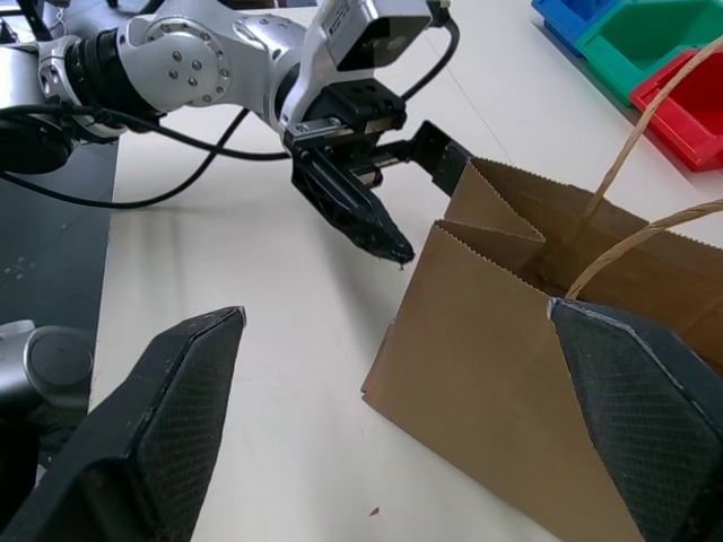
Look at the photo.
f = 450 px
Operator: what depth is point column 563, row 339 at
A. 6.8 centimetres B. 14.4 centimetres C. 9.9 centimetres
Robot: C
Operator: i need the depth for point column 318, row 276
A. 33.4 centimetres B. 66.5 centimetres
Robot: A
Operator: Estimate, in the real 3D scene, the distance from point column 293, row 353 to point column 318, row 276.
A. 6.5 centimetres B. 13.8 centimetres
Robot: A
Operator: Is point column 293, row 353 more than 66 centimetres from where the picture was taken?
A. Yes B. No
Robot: B
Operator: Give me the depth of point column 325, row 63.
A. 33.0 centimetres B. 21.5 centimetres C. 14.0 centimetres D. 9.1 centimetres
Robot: B
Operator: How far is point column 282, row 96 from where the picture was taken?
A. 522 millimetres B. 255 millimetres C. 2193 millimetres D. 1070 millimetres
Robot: B
